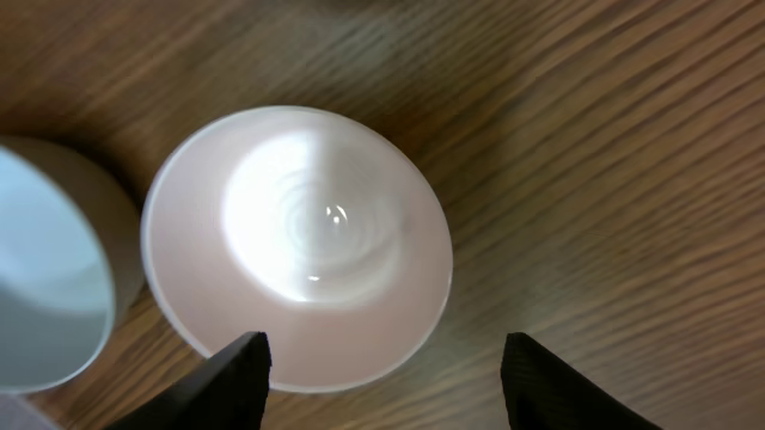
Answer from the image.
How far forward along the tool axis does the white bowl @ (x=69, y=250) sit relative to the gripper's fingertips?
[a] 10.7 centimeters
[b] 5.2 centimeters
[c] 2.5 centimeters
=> [a]
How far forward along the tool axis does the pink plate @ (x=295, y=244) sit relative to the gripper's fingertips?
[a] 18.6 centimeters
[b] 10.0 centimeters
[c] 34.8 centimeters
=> [b]
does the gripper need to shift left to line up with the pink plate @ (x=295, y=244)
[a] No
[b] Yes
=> [b]
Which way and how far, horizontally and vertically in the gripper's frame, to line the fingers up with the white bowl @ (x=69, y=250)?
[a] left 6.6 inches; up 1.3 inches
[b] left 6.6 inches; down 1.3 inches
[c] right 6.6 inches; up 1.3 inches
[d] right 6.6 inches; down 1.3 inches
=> [b]
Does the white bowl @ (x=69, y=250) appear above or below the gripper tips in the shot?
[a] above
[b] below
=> [a]
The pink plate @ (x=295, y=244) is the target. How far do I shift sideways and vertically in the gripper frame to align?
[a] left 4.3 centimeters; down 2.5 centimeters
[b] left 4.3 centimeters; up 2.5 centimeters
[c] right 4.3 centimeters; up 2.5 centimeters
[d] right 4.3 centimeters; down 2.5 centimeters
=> [a]
